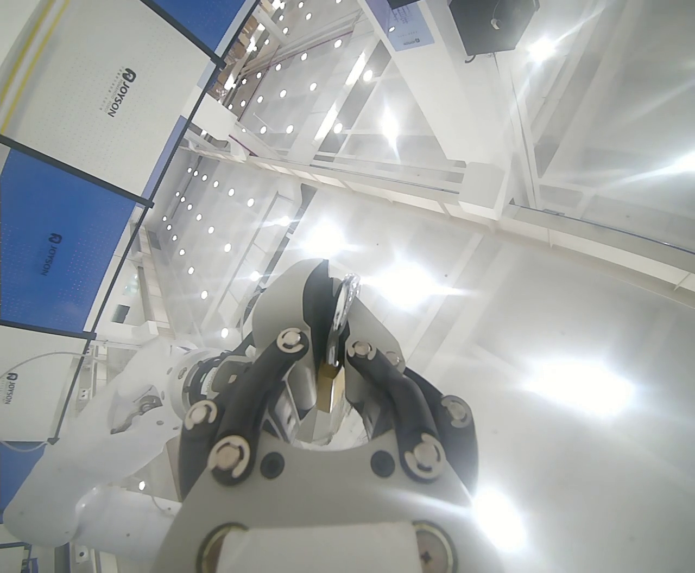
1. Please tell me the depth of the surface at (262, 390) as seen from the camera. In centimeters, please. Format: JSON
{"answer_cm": 7.7}
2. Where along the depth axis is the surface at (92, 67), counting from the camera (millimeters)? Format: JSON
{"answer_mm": 1736}
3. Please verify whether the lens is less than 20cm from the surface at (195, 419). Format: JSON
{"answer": true}
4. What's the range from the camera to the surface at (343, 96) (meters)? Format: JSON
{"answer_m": 4.662}
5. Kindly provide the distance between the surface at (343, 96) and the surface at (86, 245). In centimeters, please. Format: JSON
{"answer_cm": 462.4}
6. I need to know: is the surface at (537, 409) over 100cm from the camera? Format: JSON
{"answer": true}
